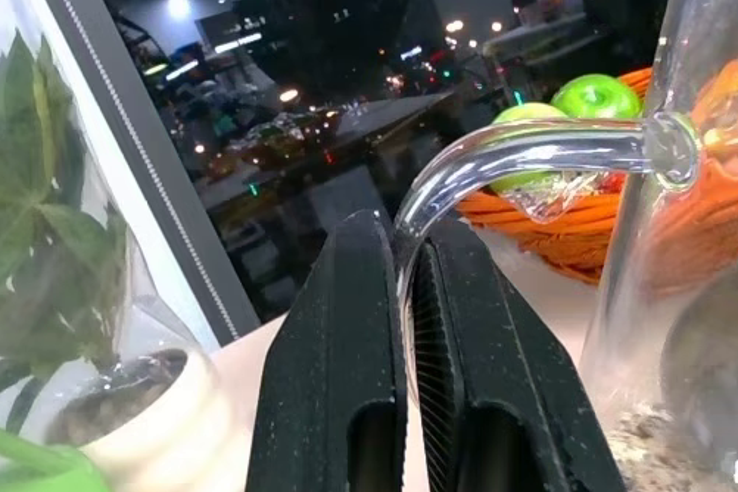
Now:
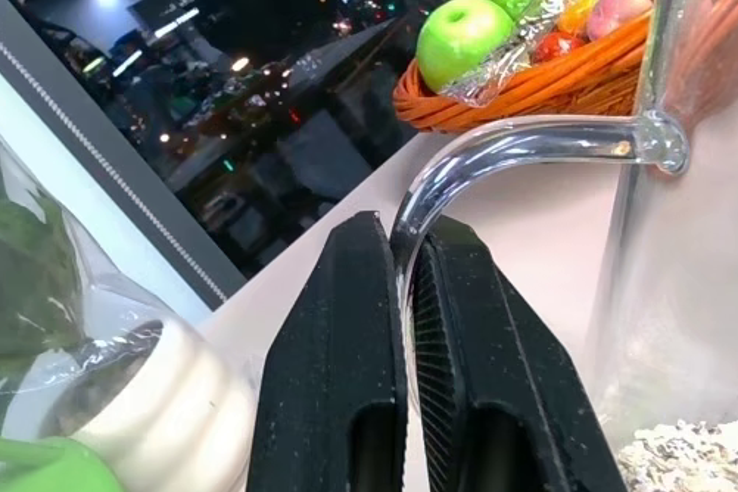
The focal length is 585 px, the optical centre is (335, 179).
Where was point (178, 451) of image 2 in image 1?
[179, 485]
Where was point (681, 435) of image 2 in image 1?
out of view
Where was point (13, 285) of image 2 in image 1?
[66, 291]
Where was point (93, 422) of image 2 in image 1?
[103, 439]
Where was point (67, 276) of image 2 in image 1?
[116, 293]
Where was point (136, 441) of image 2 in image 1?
[140, 468]
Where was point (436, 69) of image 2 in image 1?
hidden
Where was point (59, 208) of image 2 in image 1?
[125, 226]
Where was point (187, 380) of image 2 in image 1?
[199, 418]
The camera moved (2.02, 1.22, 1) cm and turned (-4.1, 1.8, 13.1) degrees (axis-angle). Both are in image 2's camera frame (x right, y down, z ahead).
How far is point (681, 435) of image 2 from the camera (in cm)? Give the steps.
Same point in image 1: out of view, so can't triangulate
Estimated depth ~ 14.6 cm
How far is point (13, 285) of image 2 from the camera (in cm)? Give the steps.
Same point in image 1: (66, 291)
Lens distortion: small
Without the rotation = (66, 291) rotated by (4.1, -1.8, -13.1) degrees = (76, 310)
Shift in x = 76 - 13 = 63 px
Pixels from centre = 76 - 335 = -259 px
Depth = (focal length * move right - pixels from centre * move ahead) / shift = (585 * 2.02 - (-259) * 1) / 63 = (1181.7 - (-259)) / 63 = 1440.7 / 63 = 22.9 cm
